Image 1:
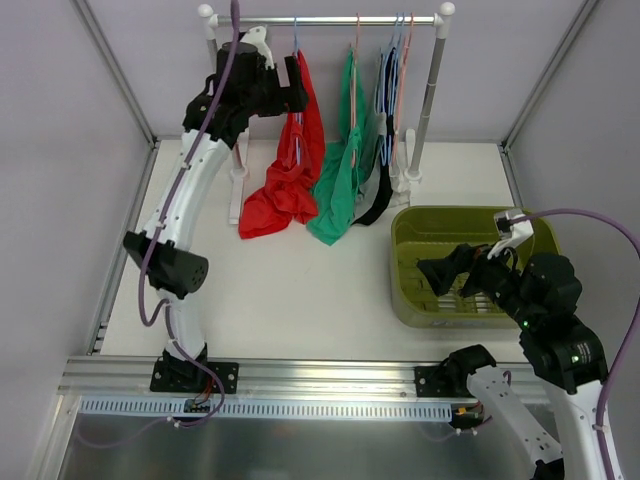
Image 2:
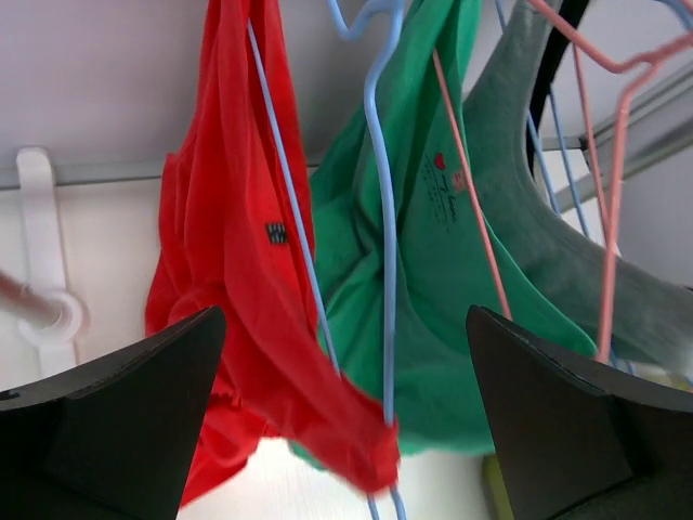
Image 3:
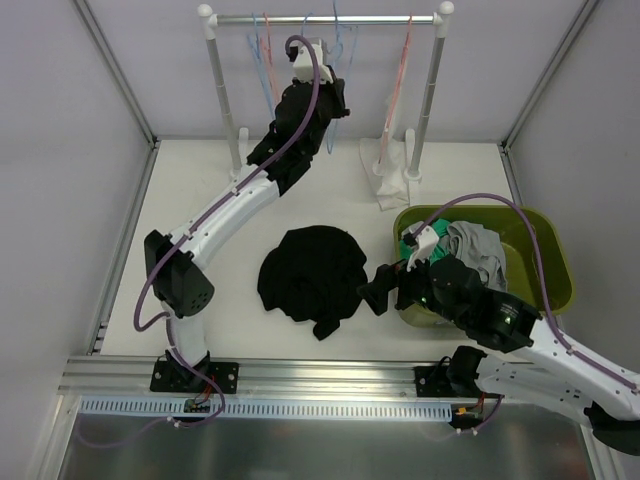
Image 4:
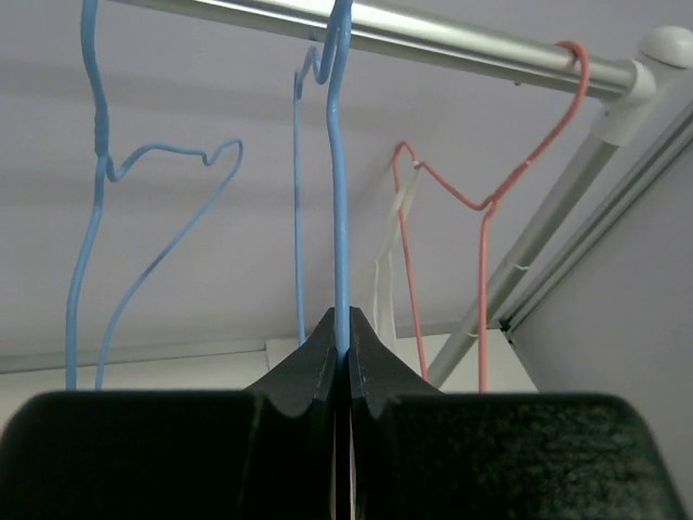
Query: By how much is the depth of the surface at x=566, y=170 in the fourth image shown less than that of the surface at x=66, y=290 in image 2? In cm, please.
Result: 14.0 cm
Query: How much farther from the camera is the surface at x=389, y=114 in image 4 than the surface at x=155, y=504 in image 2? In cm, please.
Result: 33.8 cm
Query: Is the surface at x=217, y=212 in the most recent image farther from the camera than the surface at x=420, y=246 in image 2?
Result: Yes
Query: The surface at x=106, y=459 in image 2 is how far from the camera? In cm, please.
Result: 8.0 cm
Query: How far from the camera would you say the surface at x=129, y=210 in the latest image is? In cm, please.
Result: 43.0 cm
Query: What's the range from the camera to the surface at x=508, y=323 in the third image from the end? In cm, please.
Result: 12.4 cm
